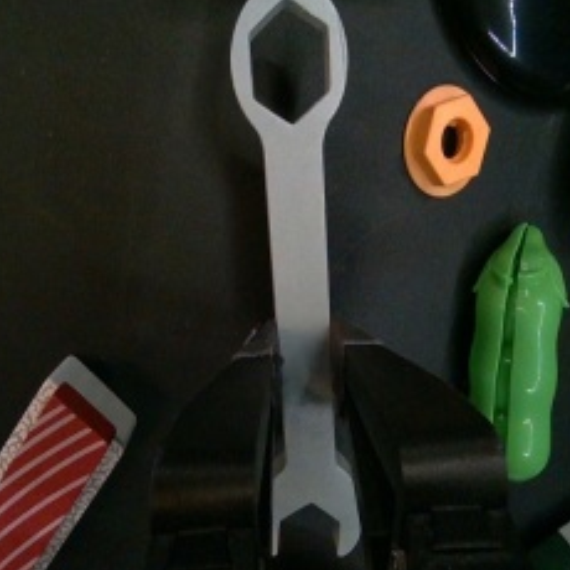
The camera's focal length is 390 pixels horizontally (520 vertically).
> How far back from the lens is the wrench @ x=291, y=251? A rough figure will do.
around 12 centimeters
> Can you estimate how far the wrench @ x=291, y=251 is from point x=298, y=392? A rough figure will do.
around 3 centimeters
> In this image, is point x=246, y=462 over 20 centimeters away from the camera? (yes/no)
no
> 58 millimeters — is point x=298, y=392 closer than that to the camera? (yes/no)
no
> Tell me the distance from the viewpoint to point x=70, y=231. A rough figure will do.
around 15 centimeters
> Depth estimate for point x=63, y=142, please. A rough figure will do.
around 15 centimeters
